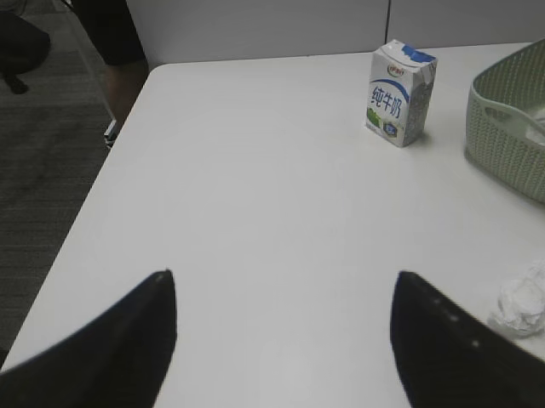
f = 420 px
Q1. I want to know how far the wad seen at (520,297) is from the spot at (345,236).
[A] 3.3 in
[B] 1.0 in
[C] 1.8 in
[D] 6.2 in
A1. D

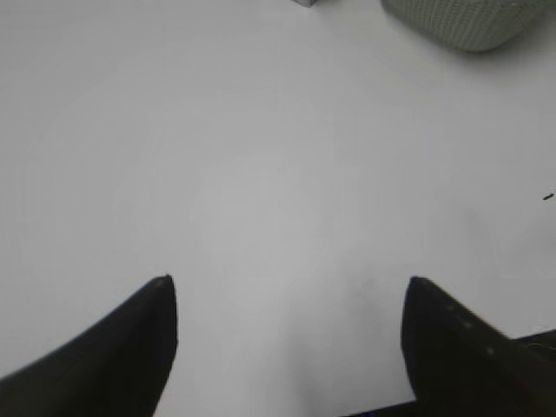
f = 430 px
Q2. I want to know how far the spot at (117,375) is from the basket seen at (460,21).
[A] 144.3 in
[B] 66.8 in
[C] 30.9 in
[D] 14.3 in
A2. D

